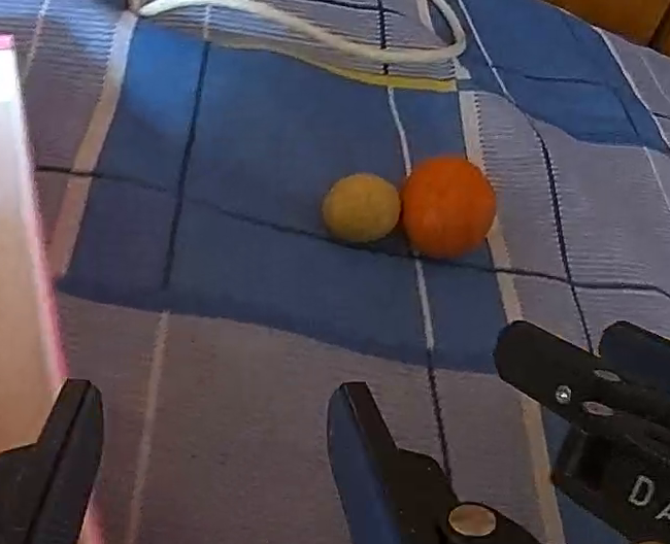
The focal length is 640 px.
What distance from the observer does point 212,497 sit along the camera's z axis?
0.163m

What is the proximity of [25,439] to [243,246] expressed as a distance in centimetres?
10.1

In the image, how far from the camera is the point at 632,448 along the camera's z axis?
0.361 feet

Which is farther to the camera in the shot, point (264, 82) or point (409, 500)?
point (264, 82)

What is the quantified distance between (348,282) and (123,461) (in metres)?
0.102

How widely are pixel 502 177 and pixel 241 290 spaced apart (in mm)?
145

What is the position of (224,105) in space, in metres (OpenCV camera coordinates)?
(-0.044, -0.068, 0.250)

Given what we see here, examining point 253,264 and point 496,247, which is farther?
point 496,247

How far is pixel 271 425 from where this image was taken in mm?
184

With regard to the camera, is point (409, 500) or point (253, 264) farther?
point (253, 264)

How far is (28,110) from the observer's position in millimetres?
223

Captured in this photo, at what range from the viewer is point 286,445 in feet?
0.593

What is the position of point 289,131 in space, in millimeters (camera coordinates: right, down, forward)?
(-18, -58, 256)

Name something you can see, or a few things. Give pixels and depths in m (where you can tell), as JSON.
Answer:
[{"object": "pink-rimmed white tray", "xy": [17, 172]}, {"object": "yellow fruit", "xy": [360, 208], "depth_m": 0.230}]

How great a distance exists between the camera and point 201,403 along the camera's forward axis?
180 mm

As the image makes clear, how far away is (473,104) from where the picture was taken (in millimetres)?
307

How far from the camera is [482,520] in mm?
82

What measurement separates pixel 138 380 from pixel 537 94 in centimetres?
27.7
